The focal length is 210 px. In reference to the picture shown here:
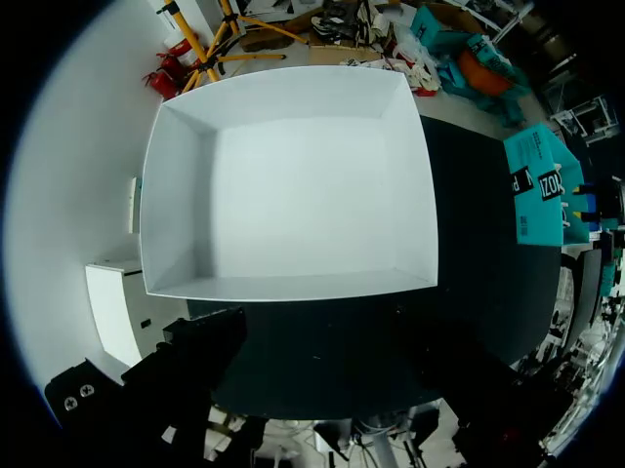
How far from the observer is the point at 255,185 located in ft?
1.121

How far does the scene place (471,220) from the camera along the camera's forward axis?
0.348m

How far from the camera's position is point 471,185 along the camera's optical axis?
34.8cm

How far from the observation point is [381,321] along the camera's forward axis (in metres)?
0.347

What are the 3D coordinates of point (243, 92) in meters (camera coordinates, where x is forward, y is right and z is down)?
(0.243, -0.115, -0.229)

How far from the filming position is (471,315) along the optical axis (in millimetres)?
350

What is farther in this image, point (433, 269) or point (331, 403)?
point (331, 403)

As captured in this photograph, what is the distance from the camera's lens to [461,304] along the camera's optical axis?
34.9 centimetres

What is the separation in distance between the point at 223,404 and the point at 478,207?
757mm

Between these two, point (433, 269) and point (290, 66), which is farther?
point (290, 66)

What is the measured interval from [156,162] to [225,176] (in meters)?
0.137

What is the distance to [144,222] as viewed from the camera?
0.213 metres

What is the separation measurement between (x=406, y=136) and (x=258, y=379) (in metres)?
0.517

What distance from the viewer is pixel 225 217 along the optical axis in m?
0.343

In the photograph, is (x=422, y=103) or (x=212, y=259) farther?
(x=422, y=103)

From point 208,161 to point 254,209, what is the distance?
14.4cm

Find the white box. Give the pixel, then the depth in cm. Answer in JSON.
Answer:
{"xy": [293, 175], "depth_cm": 34.2}

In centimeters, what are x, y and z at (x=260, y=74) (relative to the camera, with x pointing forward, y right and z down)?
(21.0, -8.1, -23.1)
